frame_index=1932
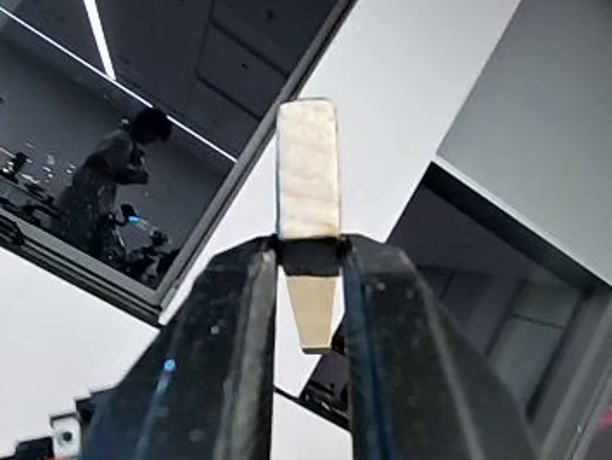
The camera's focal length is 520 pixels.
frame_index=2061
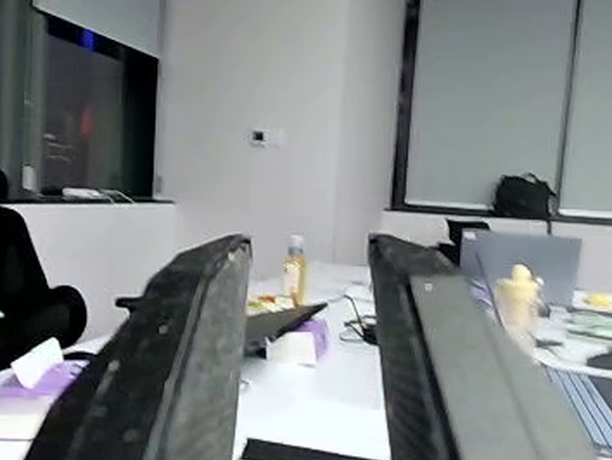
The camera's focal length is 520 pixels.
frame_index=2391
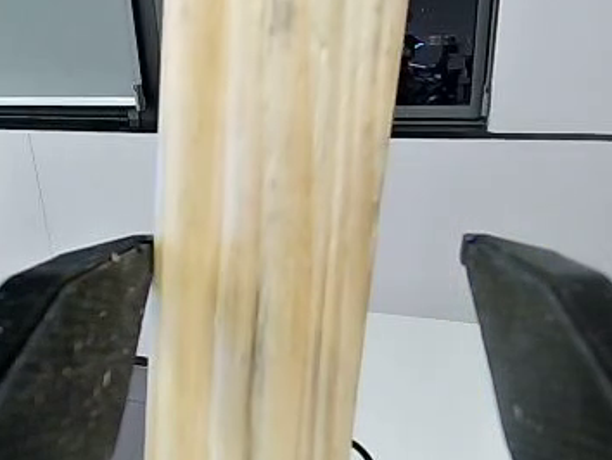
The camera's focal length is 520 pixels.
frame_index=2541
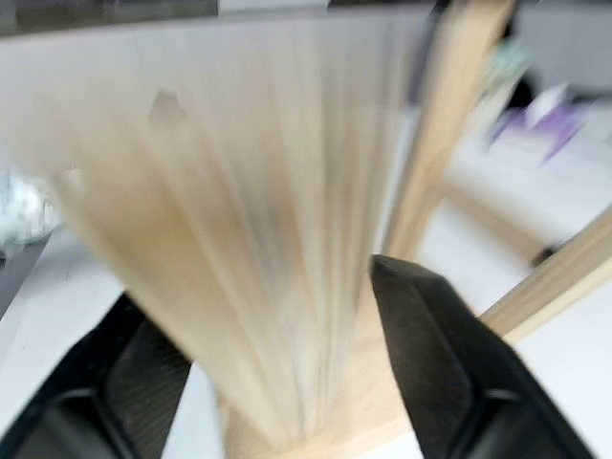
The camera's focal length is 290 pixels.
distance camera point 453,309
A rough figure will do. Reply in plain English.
About 6 cm from the camera.

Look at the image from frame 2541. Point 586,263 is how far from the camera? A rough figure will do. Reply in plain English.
Maybe 10 cm.

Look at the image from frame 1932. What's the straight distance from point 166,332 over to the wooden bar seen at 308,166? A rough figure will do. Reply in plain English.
Looks like 5 cm.

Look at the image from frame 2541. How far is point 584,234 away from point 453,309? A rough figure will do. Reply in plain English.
Best guess: 7 cm.

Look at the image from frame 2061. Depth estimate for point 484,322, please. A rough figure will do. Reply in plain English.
The camera is 7 cm from point 484,322.

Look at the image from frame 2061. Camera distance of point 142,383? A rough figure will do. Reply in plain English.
Point 142,383 sits about 6 cm away.

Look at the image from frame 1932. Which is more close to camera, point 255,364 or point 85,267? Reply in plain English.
Looks like point 255,364.

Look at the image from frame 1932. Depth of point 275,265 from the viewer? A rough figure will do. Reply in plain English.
Roughly 9 cm from the viewpoint.

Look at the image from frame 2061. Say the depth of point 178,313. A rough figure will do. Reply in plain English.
It's about 7 cm away.

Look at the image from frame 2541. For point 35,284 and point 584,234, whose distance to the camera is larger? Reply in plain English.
Farther: point 35,284

